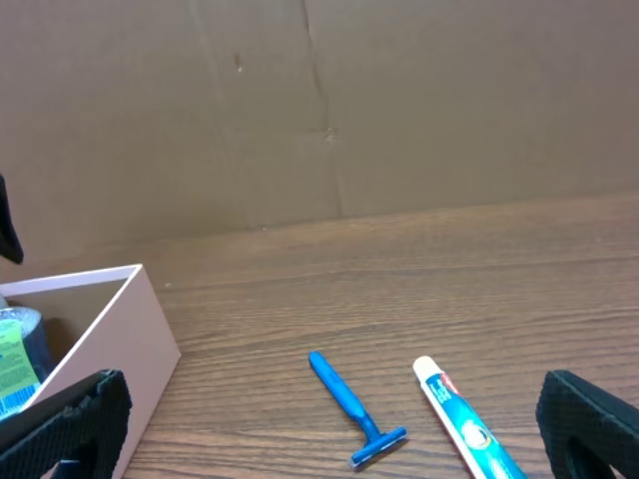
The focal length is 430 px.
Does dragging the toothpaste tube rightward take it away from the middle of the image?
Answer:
yes
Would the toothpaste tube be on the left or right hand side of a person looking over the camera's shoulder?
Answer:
right
